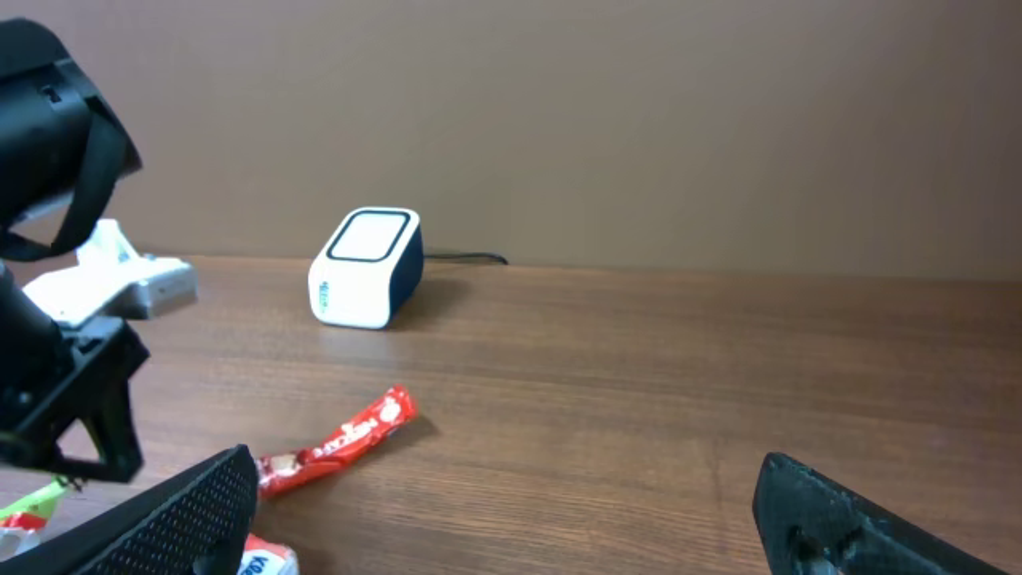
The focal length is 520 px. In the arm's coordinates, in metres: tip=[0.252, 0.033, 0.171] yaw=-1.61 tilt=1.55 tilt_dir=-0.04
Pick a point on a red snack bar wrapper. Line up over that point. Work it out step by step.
Red snack bar wrapper: pixel (340, 443)
Going straight down, the gripper lands: below the image
Error right in the image ≈ -0.121 m
Error up in the image ≈ 0.201 m
Image right, in the arm's axes = (cos(yaw), sin(yaw)) = (cos(-1.61), sin(-1.61)) = (-0.039, -0.999)
Image up, in the arm's axes = (-sin(yaw), cos(yaw)) = (0.999, -0.039)
Move = error right * image right + error up * image up = -0.121 * (-0.039, -0.999) + 0.201 * (0.999, -0.039) = (0.206, 0.113) m
New position = tip + move = (0.252, 0.033) + (0.206, 0.113) = (0.458, 0.146) m
Distance to move = sqrt(0.206^2 + 0.113^2) = 0.235 m
Lined up to begin with (within 0.02 m)? 0.235 >= 0.02, so no
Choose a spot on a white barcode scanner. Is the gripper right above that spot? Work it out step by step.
White barcode scanner: pixel (366, 265)
Going straight down, the gripper lands: below the image
Error right in the image ≈ -0.142 m
Error up in the image ≈ 0.388 m
Image right, in the arm's axes = (cos(yaw), sin(yaw)) = (cos(-1.61), sin(-1.61)) = (-0.039, -0.999)
Image up, in the arm's axes = (-sin(yaw), cos(yaw)) = (0.999, -0.039)
Move = error right * image right + error up * image up = -0.142 * (-0.039, -0.999) + 0.388 * (0.999, -0.039) = (0.393, 0.127) m
New position = tip + move = (0.252, 0.033) + (0.393, 0.127) = (0.645, 0.160) m
Distance to move = sqrt(0.393^2 + 0.127^2) = 0.413 m
Lined up (within 0.02 m)? 0.413 >= 0.02, so no
